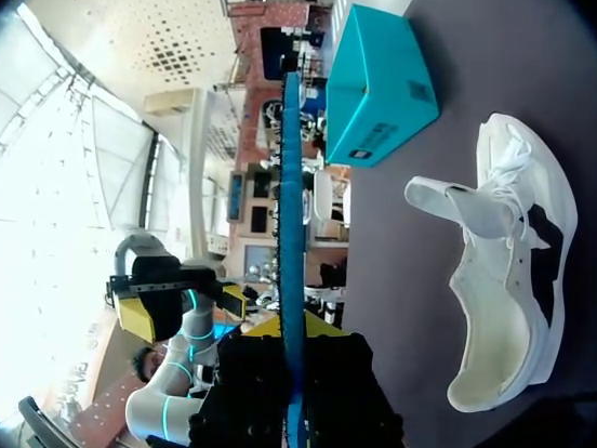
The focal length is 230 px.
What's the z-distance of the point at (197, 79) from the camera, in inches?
approximately 216.0 inches
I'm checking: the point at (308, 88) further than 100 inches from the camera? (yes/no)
yes
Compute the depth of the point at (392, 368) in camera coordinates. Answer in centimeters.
approximately 41.5 centimeters
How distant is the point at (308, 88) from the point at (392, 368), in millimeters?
approximately 4993 millimeters
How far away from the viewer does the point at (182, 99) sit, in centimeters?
approximately 586.2 centimeters
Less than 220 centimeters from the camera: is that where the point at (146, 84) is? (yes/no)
no
